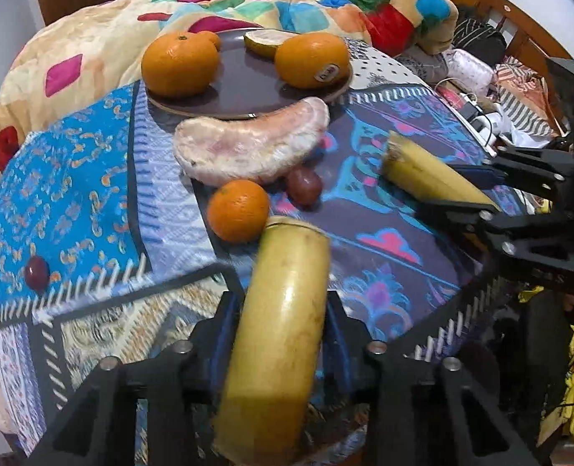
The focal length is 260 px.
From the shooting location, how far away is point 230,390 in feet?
0.264

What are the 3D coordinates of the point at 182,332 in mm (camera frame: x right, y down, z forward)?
(-53, 51, 116)

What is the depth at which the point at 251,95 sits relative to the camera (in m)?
0.194

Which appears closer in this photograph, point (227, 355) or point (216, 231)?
point (227, 355)

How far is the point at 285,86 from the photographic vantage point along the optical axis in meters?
0.202

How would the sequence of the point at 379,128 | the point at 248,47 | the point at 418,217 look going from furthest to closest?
the point at 248,47, the point at 379,128, the point at 418,217

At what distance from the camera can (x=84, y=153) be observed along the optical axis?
157 millimetres

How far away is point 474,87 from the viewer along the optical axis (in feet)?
1.987

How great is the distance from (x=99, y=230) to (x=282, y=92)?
0.180 meters

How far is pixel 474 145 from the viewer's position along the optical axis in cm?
20.7

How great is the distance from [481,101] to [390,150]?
2.660 feet

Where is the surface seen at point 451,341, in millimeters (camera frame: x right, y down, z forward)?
(100, 66, 122)

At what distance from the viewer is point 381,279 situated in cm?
13.4

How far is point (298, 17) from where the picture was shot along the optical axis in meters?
0.407

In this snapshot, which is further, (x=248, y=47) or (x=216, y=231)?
(x=248, y=47)

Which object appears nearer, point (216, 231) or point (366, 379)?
point (366, 379)

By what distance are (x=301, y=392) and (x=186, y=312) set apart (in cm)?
7.1

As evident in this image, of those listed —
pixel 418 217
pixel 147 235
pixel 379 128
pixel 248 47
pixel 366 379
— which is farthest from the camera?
pixel 248 47

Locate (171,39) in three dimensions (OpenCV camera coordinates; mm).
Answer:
(-90, -154, 145)

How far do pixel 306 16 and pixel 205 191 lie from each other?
525 mm

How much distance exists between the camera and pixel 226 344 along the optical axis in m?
0.085

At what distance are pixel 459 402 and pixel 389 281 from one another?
89 mm

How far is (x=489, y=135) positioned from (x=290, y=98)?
0.579 metres
